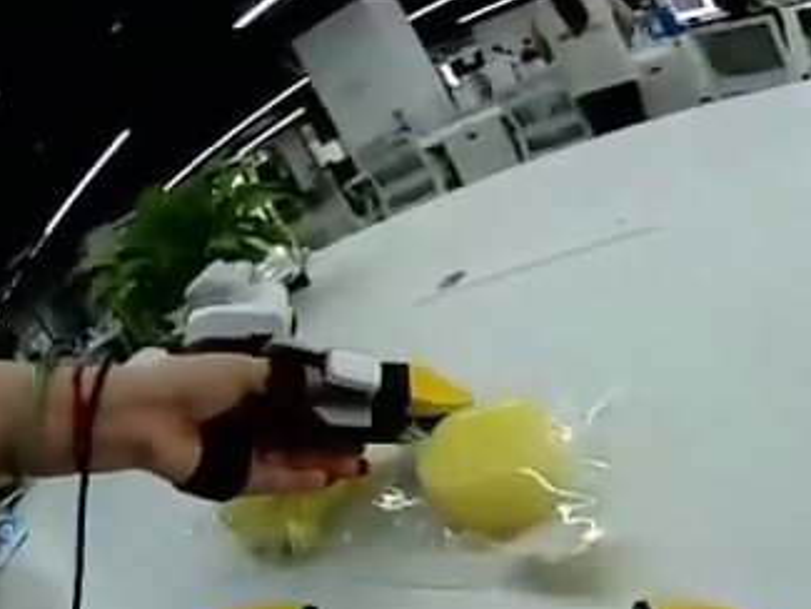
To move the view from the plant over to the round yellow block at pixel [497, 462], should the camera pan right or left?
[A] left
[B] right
[B]
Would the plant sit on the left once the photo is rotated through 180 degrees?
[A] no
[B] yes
[A]
